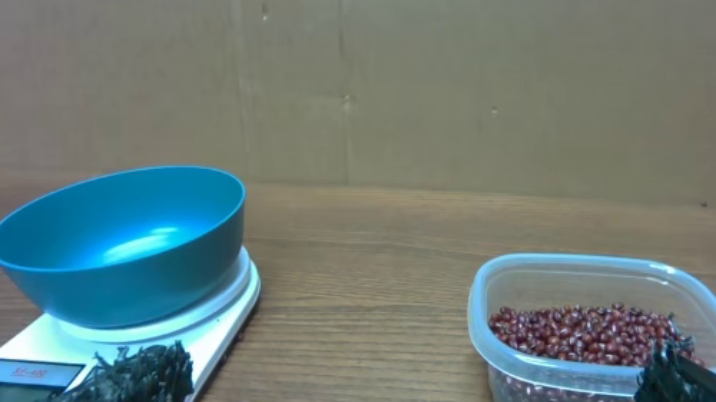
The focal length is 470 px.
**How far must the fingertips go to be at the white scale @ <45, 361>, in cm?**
about 34.7 centimetres

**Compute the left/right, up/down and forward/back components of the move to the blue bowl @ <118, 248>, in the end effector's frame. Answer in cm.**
left: 26.4 centimetres / down: 13.4 centimetres / forward: 27.6 centimetres

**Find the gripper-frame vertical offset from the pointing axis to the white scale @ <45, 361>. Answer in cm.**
down: 16.0 centimetres

